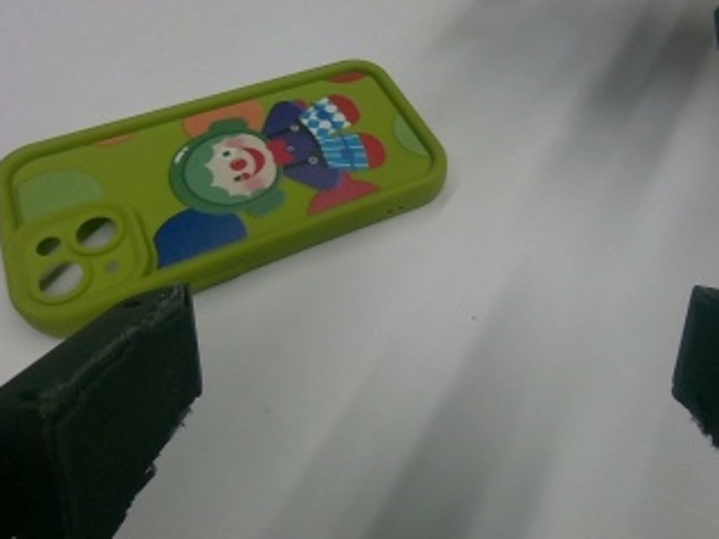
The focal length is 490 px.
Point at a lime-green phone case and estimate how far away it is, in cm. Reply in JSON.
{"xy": [183, 194], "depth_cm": 16.9}
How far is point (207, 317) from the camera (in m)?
0.16
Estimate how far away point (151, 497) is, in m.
0.13
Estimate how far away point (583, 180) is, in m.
0.20
